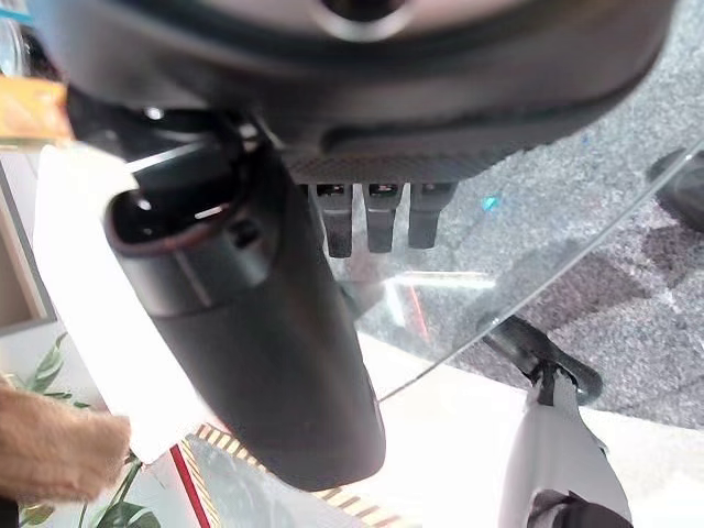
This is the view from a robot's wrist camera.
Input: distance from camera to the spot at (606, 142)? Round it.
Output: About 48 centimetres.
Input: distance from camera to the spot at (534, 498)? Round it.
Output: About 26 centimetres.
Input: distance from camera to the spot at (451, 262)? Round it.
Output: About 62 centimetres.
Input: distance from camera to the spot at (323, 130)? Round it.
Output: About 6 centimetres.
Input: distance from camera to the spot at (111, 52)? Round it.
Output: About 4 centimetres.
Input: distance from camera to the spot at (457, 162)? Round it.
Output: About 7 centimetres.
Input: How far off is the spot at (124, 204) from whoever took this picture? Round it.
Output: That's 6 centimetres.
